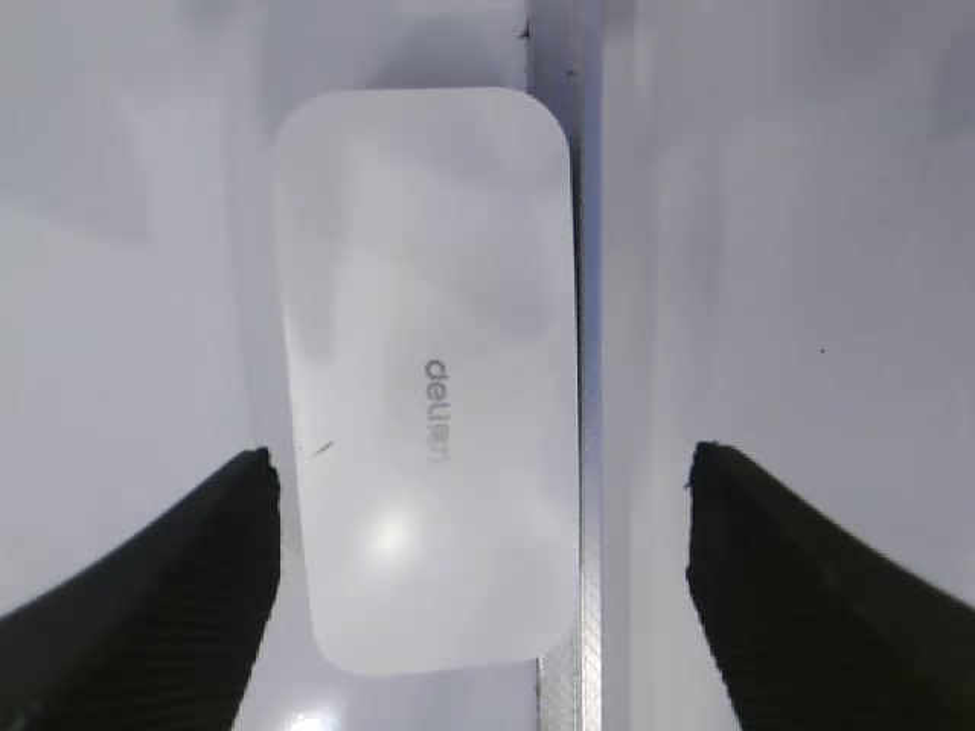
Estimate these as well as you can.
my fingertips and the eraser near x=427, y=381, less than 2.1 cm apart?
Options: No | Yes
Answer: No
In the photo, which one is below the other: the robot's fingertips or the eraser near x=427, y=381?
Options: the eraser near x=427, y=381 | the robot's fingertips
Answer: the robot's fingertips
